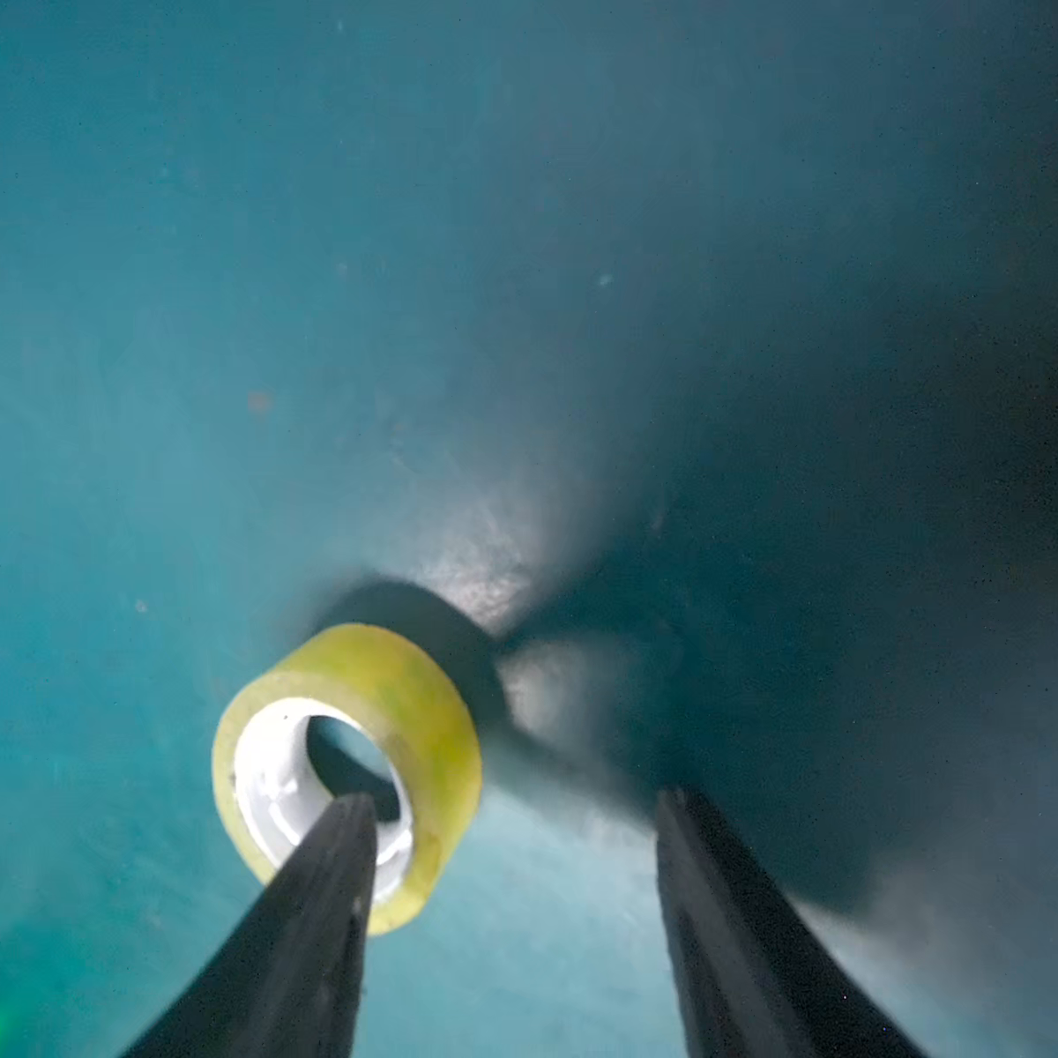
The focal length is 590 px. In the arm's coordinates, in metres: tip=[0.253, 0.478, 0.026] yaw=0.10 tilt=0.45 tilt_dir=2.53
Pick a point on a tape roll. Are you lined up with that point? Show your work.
Tape roll: pixel (388, 697)
Going straight down, the gripper lands at: (521, 810)
Error right in the picture ≈ -0.018 m
Error up in the picture ≈ 0.024 m
Picture right, in the arm's axes = (cos(yaw), sin(yaw)) = (cos(0.10), sin(0.10)) = (0.995, 0.100)
Picture up, in the arm's axes = (-sin(yaw), cos(yaw)) = (-0.100, 0.995)
Move = error right × picture right + error up × picture up = -0.018 × (0.995, 0.100) + 0.024 × (-0.100, 0.995) = (-0.020, 0.022) m
Target = tip + move = (0.253, 0.478) + (-0.020, 0.022) = (0.233, 0.500) m
Distance to move = √((-0.020)² + 0.022²) = 0.030 m
Lined up (within 0.02 m)? 0.030 ≥ 0.02, so no
